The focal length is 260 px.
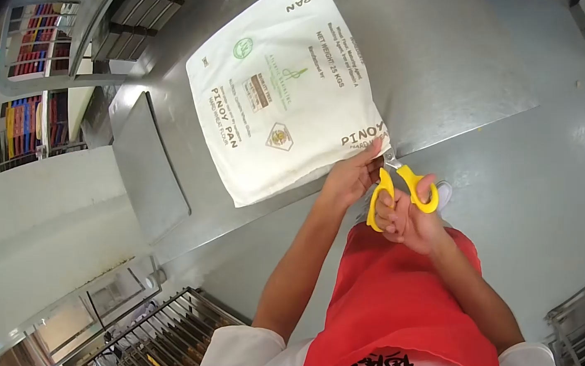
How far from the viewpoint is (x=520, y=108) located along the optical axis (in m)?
0.314

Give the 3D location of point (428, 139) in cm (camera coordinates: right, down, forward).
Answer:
(24.3, -8.6, 41.5)

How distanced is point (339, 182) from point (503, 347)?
1.259ft

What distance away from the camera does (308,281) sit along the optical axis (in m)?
0.408

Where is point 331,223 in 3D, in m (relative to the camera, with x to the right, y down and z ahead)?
(0.064, 0.066, 0.415)

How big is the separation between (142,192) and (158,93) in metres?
0.331

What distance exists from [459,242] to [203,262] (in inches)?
91.84

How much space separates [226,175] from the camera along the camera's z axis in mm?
618

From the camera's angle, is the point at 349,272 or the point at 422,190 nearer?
the point at 422,190

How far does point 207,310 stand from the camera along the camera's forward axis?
2448 millimetres

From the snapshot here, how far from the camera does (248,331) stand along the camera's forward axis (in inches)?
12.76

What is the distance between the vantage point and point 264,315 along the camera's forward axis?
0.382 m

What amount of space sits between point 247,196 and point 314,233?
0.231m

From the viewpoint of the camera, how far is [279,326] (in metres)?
0.376

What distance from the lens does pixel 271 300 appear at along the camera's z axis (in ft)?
1.274

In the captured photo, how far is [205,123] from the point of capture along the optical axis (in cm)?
62.4

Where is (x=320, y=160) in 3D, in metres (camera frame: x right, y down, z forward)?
(0.051, -0.041, 0.470)

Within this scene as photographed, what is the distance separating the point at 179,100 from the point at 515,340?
3.099ft

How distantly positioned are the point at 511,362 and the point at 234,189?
64.3 centimetres
